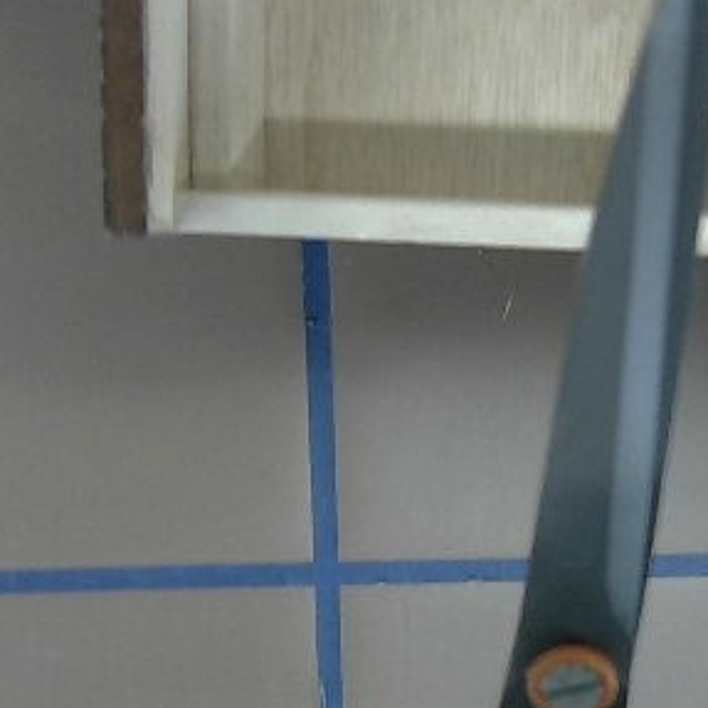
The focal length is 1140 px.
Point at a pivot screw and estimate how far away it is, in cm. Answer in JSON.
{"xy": [571, 682], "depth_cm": 13.4}
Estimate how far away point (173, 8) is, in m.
0.257
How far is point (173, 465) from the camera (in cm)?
44.3
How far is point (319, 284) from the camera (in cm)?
43.2
